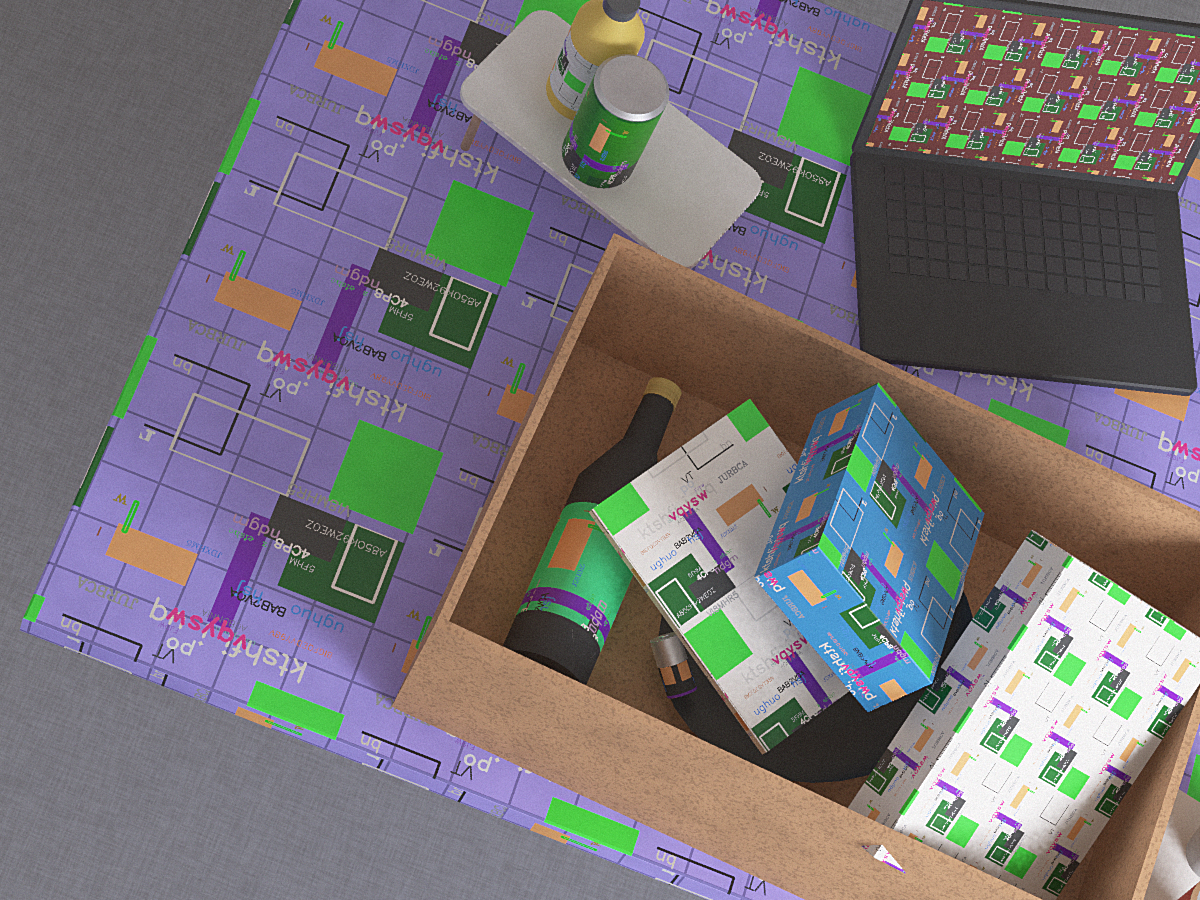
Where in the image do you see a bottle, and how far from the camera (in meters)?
(584,556), 2.884 meters

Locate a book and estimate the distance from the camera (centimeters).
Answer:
(711, 565), 285.5 centimeters

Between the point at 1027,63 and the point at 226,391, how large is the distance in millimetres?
784

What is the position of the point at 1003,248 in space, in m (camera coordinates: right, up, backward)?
(0.369, 0.184, -3.206)

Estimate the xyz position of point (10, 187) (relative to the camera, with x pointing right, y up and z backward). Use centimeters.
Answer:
(-67.3, 30.0, -399.7)

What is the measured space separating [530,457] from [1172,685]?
57.6cm

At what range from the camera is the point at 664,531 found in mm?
2852

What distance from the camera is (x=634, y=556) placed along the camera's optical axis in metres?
2.84

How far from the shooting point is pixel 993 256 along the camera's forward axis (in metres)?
3.20

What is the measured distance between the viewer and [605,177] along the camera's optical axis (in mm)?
3023

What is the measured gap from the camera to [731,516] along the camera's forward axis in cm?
286.7

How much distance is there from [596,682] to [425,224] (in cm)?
44.8

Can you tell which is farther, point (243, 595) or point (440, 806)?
point (440, 806)

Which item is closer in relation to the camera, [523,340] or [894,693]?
[894,693]

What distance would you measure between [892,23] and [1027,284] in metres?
1.28

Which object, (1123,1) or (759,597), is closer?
(759,597)

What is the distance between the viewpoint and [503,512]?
9.739 ft

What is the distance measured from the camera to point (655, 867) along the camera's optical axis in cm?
286.9

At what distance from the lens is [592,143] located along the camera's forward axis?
117.57 inches
